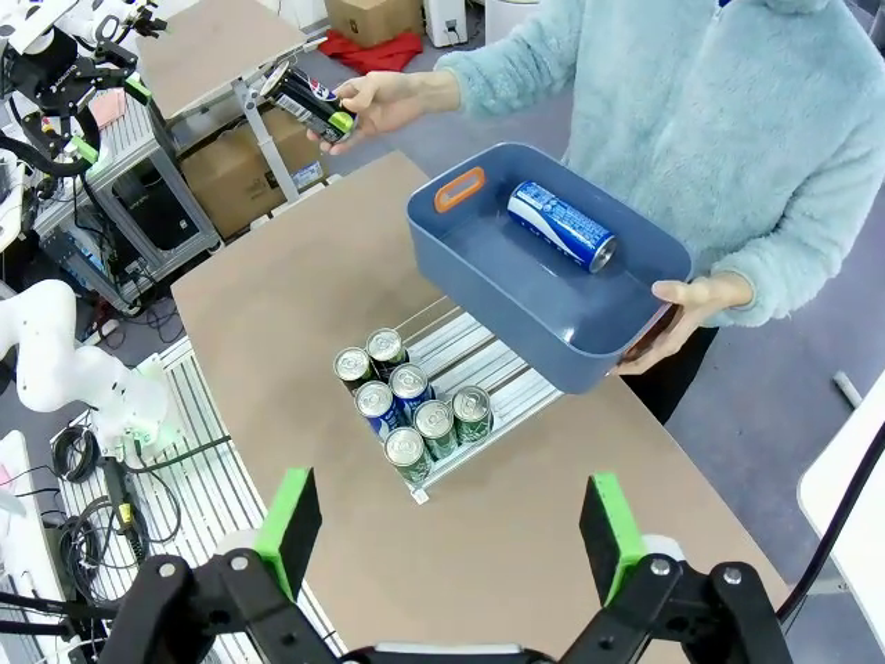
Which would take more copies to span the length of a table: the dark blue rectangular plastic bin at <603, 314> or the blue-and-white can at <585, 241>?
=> the blue-and-white can
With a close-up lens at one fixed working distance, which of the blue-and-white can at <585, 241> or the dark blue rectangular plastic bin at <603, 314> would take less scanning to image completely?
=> the blue-and-white can
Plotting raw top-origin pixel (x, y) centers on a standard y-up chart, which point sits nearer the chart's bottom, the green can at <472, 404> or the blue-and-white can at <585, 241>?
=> the blue-and-white can
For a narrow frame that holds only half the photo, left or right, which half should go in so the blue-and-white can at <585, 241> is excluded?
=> left
